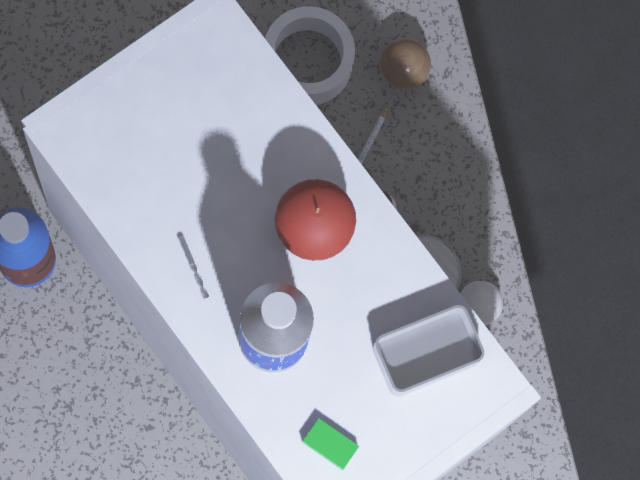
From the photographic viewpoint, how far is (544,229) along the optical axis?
10.633ft

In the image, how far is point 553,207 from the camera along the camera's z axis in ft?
10.659

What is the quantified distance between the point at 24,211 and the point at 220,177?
30.6 centimetres

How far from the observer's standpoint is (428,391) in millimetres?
1948

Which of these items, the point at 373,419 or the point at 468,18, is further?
the point at 468,18

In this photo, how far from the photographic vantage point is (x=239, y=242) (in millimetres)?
1968

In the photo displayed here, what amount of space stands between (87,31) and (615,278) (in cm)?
115.5

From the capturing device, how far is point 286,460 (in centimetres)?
192.8

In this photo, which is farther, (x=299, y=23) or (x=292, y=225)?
(x=299, y=23)

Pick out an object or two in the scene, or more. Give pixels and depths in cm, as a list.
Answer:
- ball [484, 300]: 228.2 cm

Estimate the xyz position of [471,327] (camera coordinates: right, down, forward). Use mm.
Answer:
(139, 80, 1934)

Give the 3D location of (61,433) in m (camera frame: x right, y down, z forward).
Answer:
(-0.279, 0.209, 2.277)

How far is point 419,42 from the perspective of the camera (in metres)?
2.349

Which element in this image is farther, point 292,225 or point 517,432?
point 517,432

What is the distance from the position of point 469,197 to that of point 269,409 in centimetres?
51.2

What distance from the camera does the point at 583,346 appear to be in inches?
126.24

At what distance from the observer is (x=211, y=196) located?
197.6cm

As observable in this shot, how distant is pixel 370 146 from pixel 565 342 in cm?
94.3
